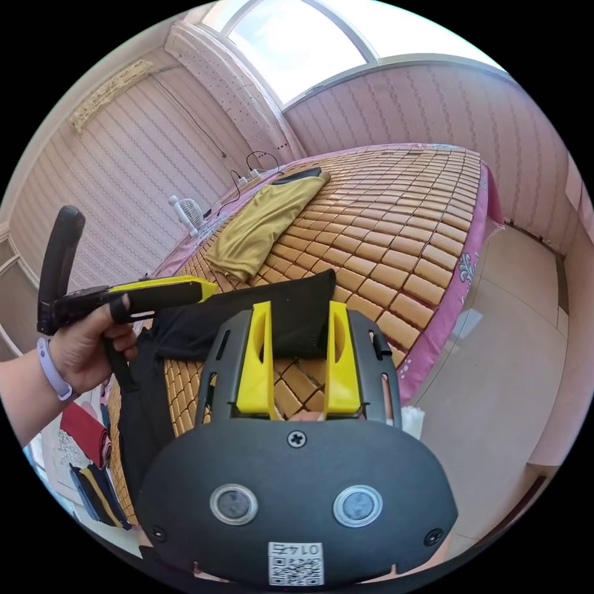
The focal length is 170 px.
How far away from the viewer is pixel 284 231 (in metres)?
0.42

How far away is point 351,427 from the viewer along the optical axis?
0.151ft

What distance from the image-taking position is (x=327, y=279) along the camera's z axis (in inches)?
10.76

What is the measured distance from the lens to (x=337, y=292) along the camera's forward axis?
26.0cm

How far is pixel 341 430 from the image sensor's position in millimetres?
45

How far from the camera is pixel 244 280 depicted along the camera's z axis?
1.340ft

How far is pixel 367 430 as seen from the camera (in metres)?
0.04

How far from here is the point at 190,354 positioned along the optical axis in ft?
1.13

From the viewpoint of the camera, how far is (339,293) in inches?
10.13

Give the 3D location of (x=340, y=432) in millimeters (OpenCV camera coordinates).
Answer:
(14, 41, 45)

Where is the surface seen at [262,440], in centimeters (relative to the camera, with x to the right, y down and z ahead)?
(-1.1, 4.3, 4.4)

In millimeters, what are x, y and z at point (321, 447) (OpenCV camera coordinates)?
(7, 44, 42)
